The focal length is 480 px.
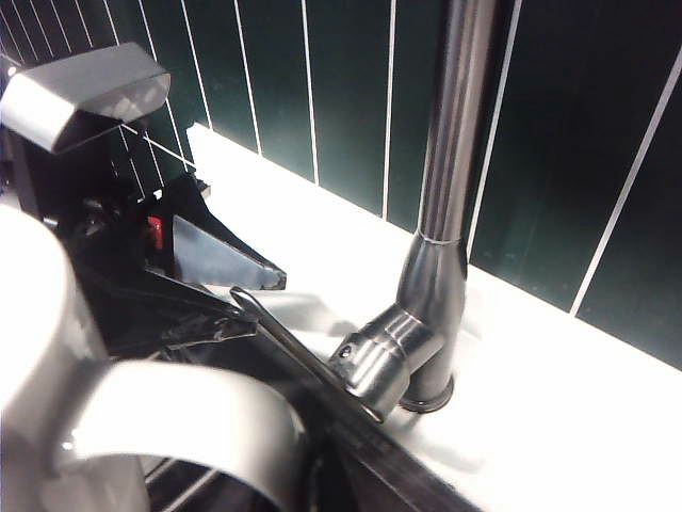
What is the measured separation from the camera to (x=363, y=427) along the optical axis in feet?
1.048

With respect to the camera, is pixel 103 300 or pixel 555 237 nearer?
pixel 103 300

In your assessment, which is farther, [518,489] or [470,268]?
[470,268]

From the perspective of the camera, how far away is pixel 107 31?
58.2cm

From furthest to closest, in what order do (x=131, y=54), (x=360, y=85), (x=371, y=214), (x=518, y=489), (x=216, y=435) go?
(x=371, y=214)
(x=360, y=85)
(x=518, y=489)
(x=131, y=54)
(x=216, y=435)

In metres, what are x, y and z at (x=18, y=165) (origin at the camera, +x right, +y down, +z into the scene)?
(-0.147, -0.040, 0.218)

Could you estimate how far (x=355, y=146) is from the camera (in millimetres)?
362

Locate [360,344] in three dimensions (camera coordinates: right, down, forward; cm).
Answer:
(0.8, 5.0, 26.8)

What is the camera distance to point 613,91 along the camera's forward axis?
235 mm

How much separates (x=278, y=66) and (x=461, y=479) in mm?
327

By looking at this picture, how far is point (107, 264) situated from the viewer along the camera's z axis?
229mm

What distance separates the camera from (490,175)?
30.7 cm

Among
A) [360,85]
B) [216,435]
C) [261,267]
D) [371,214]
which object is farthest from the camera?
[371,214]

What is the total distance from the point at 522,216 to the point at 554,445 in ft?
0.487

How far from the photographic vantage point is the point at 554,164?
10.81 inches

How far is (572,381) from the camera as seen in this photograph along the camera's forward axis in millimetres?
330

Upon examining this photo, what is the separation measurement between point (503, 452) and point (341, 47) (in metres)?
0.285

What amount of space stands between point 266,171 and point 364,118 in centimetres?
14.9

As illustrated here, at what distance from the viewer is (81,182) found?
0.250 metres

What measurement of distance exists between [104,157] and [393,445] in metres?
0.240

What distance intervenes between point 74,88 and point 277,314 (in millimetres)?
238

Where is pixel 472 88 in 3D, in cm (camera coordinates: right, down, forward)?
(5.1, -6.8, 19.8)

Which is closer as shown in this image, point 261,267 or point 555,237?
point 261,267
